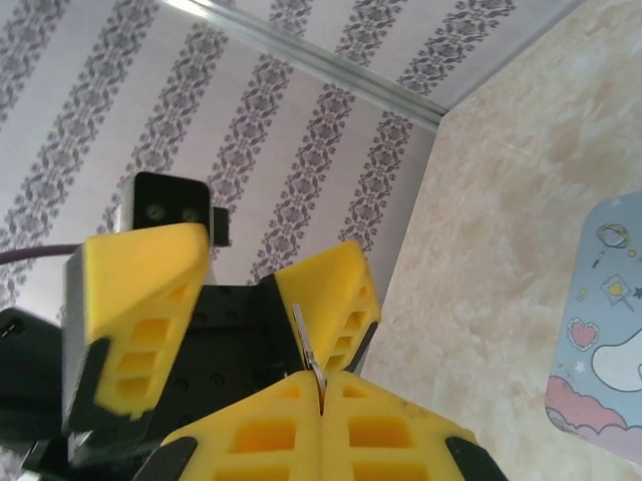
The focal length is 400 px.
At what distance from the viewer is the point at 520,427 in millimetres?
315

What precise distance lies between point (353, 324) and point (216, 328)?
6.7 centimetres

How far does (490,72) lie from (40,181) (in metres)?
0.778

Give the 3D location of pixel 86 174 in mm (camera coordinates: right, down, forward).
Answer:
(-405, -121, 676)

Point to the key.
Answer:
[307, 349]

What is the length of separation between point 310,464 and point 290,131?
2.465 feet

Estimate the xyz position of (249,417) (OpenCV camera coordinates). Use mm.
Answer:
(-13, 31, 72)

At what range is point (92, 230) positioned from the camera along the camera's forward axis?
26.38 inches

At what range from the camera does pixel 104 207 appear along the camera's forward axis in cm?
67.7

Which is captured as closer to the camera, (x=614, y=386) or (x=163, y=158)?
(x=614, y=386)

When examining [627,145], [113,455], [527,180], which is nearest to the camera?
[113,455]

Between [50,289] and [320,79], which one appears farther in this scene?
[320,79]

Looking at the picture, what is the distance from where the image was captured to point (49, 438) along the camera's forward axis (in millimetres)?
204

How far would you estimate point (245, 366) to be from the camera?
18.3 centimetres

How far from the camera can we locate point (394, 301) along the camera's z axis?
0.657 metres

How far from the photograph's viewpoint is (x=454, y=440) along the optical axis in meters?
0.063

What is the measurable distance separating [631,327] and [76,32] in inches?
34.56

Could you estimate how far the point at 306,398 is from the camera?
77mm
